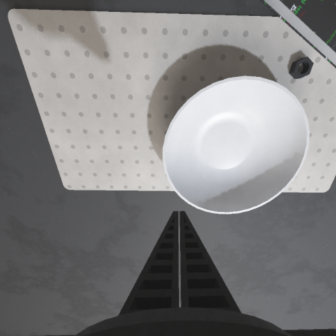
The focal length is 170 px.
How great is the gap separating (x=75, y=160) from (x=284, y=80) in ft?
1.001

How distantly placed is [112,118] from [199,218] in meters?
0.217

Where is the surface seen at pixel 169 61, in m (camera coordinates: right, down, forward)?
(0.003, -0.126, 0.196)

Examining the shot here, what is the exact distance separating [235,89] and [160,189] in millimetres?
177

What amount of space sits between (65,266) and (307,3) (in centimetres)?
55.6

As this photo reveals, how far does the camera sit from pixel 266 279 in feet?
1.201

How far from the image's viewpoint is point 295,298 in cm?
39.5

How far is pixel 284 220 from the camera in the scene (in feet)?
0.953

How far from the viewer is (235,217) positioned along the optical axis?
11.57 inches

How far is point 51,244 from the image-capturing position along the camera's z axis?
1.137 feet

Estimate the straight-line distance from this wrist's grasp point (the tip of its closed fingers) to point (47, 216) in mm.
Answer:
307

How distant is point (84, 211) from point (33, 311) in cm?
39.0

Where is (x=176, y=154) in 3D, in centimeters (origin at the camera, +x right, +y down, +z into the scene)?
(1.2, -1.7, 22.3)

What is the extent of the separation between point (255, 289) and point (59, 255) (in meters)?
0.446

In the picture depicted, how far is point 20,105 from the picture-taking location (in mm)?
233

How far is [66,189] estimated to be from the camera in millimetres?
288

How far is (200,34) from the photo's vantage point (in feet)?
0.601

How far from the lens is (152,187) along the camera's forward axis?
27.4 centimetres

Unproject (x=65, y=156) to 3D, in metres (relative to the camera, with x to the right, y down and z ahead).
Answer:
(-0.150, -0.017, 0.259)
